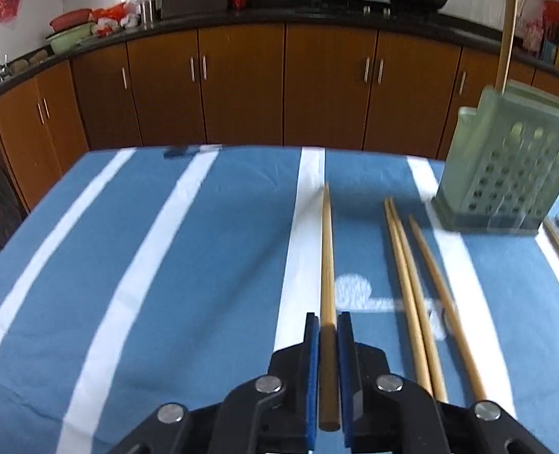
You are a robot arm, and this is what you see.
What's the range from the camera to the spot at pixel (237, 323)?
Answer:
0.203m
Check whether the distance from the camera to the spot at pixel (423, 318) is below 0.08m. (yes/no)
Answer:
no
